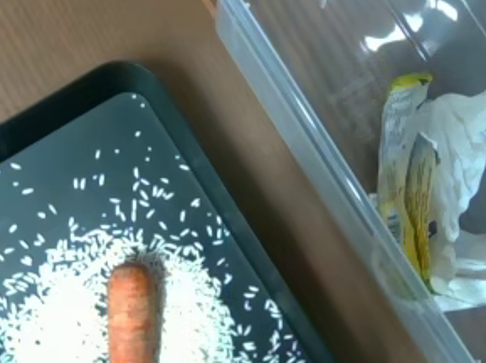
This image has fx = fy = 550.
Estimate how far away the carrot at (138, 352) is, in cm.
31.8
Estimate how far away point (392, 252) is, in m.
0.261
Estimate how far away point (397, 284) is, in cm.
29.4
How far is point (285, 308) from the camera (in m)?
0.340
